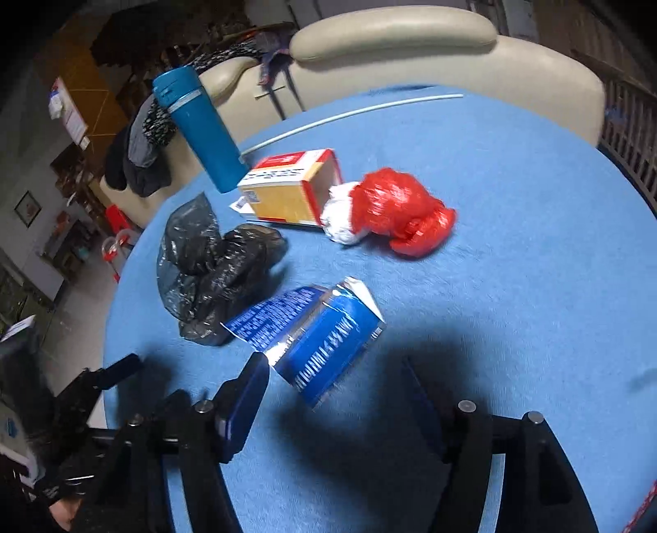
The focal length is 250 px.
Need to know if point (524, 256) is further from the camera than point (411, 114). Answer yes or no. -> no
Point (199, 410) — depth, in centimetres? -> about 7.2 cm
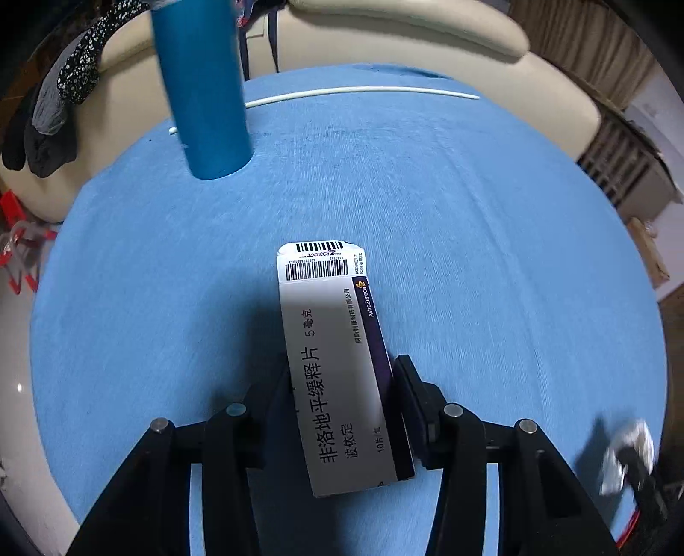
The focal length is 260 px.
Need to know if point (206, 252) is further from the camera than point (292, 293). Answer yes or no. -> yes
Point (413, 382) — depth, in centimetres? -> about 9.1 cm
